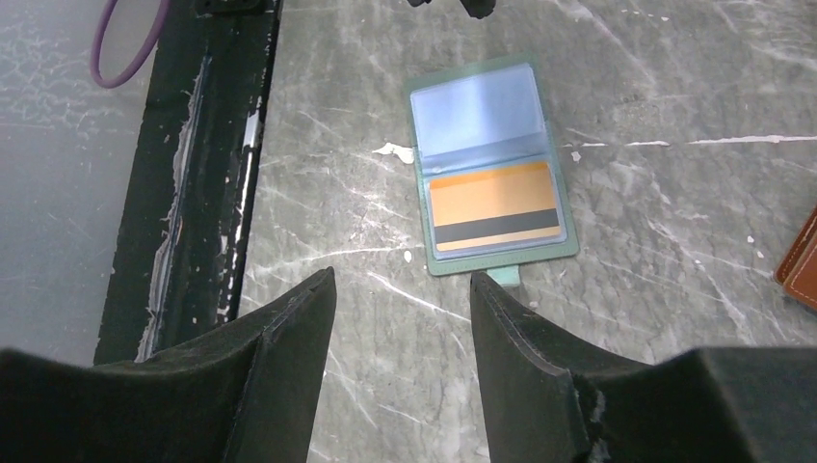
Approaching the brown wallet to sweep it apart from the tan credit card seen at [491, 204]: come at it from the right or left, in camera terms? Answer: left
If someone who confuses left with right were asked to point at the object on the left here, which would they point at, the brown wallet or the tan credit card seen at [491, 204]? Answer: the brown wallet
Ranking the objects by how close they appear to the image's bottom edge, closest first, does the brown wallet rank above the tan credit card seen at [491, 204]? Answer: yes
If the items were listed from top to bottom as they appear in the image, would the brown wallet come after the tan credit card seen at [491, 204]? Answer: yes
